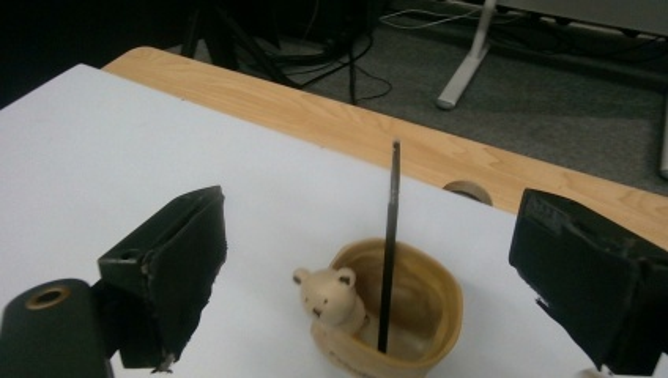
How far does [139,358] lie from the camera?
0.07 meters

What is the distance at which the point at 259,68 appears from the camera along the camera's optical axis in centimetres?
154.4

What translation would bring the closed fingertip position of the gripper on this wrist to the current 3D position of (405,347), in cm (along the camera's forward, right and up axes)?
(11.7, 4.0, -9.8)

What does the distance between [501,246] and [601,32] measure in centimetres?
195.0

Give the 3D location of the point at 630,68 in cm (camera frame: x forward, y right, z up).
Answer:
(146.8, 128.9, 52.5)

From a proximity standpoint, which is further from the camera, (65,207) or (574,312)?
(65,207)

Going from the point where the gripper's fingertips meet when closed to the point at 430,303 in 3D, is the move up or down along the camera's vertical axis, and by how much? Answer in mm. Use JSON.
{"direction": "down", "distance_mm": 62}

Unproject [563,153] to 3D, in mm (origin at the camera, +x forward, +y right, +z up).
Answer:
(1201, 816, 129)

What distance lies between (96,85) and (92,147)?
4.94 inches

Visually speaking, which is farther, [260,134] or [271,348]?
[260,134]

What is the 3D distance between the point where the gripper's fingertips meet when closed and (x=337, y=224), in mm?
190

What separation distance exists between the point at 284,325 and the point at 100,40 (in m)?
1.24

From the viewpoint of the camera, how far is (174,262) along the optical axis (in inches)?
2.70

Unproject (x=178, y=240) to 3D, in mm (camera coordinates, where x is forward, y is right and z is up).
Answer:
(70, -32, -10)

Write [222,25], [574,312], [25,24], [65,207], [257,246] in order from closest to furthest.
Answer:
[574,312] → [257,246] → [65,207] → [25,24] → [222,25]

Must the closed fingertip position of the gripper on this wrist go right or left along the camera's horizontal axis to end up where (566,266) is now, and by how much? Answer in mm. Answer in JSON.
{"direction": "right", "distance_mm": 43}

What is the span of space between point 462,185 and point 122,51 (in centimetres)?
128.6

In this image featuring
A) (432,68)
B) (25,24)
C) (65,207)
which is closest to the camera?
(65,207)

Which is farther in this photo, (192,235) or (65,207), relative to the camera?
(65,207)

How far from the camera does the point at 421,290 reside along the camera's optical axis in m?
0.22

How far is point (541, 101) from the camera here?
136.8 cm

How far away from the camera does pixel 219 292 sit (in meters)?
0.27

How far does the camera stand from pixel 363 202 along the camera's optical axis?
0.32m

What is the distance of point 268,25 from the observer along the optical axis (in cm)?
142.7

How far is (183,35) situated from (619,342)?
65.40 inches

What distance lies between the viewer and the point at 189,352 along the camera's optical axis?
0.24m

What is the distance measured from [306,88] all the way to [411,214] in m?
1.25
